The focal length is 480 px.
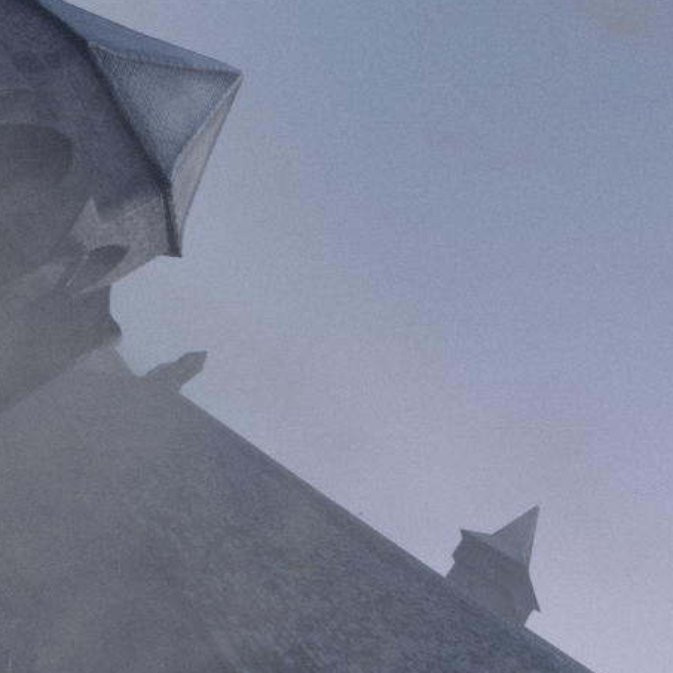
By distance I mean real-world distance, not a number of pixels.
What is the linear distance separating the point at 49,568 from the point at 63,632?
10.2 ft

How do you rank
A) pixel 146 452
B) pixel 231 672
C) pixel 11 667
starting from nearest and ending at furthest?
pixel 11 667 → pixel 231 672 → pixel 146 452

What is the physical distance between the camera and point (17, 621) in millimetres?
11267

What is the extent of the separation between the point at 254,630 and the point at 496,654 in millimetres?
6977

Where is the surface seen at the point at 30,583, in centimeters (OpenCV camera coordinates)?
(-758, 600, 1270)

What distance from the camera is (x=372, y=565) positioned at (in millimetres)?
18008

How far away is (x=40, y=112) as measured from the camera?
8.31m

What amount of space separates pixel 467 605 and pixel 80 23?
19.6 m

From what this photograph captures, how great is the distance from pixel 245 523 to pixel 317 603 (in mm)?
5091

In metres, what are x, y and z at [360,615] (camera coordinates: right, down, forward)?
(0.70, 7.85, 14.50)

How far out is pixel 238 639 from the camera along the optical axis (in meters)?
12.3

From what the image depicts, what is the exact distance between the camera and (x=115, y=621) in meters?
14.0

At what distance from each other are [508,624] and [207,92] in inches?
714

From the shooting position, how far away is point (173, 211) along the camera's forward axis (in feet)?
34.9

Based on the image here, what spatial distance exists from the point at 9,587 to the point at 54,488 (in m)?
9.71

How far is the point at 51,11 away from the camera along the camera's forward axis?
28.2 feet

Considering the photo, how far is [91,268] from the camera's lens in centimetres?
1090

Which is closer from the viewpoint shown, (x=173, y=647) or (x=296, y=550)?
(x=173, y=647)

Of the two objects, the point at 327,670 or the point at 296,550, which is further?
the point at 296,550

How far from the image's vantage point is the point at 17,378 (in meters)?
10.5

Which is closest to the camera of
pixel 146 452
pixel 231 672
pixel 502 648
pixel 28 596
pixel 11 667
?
pixel 11 667

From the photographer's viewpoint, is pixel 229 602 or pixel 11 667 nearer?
pixel 11 667

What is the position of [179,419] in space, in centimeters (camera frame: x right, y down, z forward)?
(-972, 491, 3038)
